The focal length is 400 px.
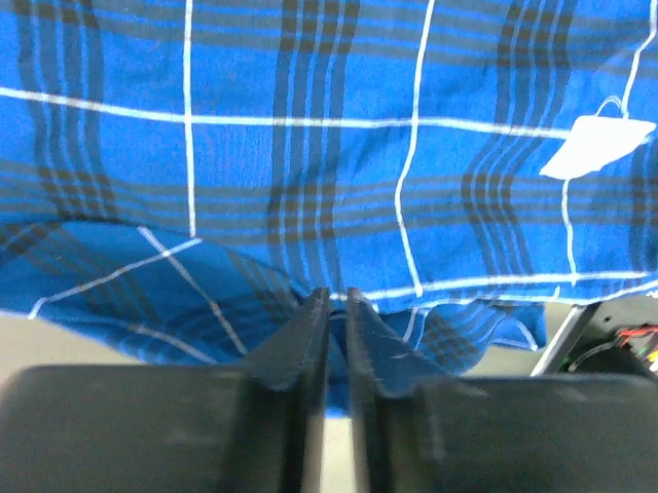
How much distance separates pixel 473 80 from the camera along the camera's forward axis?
220 millimetres

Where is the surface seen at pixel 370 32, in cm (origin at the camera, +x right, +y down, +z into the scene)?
(1.9, -11.2, 20.8)

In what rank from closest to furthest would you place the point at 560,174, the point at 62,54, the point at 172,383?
the point at 172,383
the point at 62,54
the point at 560,174

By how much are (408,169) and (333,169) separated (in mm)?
43

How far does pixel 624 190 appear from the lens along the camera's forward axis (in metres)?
0.271

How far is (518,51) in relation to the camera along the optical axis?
22.3 cm

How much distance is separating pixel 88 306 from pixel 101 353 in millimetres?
68

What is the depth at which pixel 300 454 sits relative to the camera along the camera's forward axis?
72 millimetres

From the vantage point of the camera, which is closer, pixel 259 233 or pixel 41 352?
pixel 259 233

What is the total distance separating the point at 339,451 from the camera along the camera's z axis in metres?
0.364

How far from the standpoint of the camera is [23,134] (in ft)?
0.668

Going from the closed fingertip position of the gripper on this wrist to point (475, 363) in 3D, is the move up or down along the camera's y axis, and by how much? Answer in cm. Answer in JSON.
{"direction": "down", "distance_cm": 5.9}

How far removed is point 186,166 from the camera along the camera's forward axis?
0.217m

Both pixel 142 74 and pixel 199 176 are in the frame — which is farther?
pixel 199 176

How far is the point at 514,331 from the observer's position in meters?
0.274

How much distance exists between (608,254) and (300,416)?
11.15 inches

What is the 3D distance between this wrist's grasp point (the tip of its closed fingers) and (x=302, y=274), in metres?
0.084

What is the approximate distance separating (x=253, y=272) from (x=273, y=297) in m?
0.020

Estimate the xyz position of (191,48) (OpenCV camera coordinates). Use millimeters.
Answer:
(-69, -97, 194)

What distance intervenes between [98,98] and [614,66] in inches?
10.84

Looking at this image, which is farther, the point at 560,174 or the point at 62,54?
the point at 560,174

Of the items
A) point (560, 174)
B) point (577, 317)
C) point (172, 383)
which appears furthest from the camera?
point (577, 317)

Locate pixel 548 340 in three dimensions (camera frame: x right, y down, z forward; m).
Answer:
(0.186, 0.081, 0.346)

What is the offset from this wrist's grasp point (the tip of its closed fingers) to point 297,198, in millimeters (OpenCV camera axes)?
(-21, -46, 77)

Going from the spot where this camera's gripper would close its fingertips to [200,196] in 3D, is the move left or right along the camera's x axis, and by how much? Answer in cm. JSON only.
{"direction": "left", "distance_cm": 7.6}

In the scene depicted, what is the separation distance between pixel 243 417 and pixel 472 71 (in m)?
0.229

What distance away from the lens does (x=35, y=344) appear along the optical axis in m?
0.275
